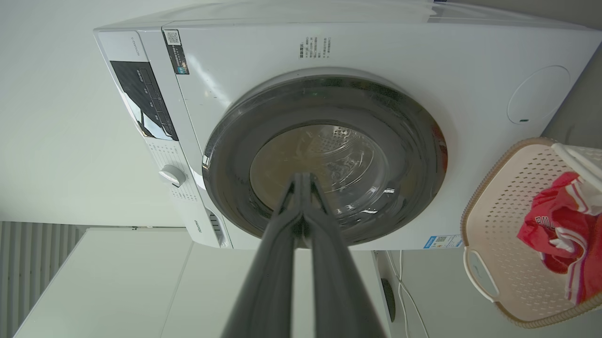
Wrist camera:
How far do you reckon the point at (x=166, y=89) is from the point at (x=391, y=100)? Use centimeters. About 37.9 cm.
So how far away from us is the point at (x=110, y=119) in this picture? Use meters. I'd estimate 1.049 m.
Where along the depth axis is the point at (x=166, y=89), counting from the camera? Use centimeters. The camera is 40.7 cm from the point at (x=166, y=89).
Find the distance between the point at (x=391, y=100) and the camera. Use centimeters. The point at (x=391, y=100) sits about 35.6 cm away.
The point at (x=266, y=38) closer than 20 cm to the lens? nope
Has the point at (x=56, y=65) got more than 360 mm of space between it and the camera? yep
